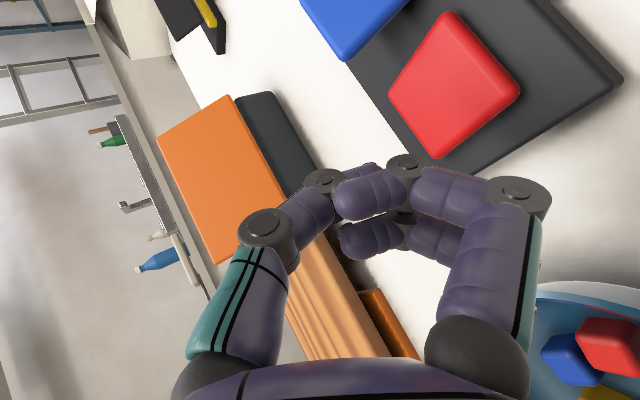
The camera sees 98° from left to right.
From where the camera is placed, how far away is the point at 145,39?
0.558 metres

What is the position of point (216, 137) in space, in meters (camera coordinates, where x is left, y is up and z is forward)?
(0.091, 0.055, 0.244)

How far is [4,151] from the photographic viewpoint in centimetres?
207.0

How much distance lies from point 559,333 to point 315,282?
201 mm

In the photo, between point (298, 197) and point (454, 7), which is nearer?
point (298, 197)

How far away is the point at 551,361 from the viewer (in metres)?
0.114

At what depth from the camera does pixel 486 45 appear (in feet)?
0.325

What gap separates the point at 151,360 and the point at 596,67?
2.475 m

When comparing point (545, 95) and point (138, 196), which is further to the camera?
point (138, 196)

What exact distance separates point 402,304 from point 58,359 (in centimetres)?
248.2

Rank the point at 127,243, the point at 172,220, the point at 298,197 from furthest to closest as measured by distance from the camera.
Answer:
the point at 127,243 → the point at 172,220 → the point at 298,197

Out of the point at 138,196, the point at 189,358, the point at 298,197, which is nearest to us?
the point at 189,358

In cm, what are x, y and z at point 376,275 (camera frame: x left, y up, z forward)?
(-5.0, -6.7, 24.7)

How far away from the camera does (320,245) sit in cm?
25.1

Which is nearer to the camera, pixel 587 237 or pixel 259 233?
pixel 259 233

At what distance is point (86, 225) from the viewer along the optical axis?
6.777 feet

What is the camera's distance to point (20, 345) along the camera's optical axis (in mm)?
1733

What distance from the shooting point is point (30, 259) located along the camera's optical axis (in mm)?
1896

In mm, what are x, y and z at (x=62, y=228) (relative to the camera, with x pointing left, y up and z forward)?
(1856, -205, 2013)

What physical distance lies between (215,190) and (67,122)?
9.519 feet

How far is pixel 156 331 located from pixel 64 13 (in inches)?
114.59

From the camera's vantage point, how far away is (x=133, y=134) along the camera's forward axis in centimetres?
136.6

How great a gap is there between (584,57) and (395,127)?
7.7 cm
